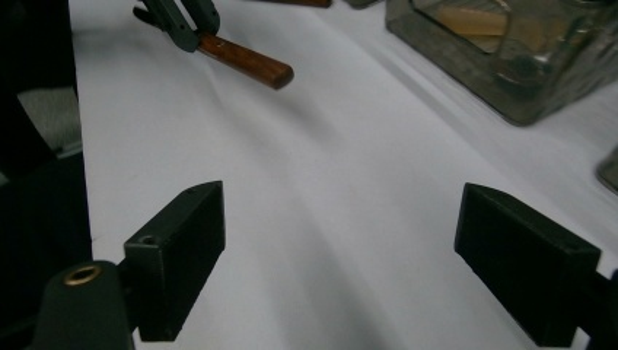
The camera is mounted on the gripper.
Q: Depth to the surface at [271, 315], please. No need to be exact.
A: 6 in.
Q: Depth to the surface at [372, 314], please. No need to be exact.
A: 6 in.
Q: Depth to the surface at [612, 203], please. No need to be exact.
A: 6 in.
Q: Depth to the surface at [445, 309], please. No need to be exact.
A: 6 in.
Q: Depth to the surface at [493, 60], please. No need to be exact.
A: 7 in.
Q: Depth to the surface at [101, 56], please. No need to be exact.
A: 12 in.
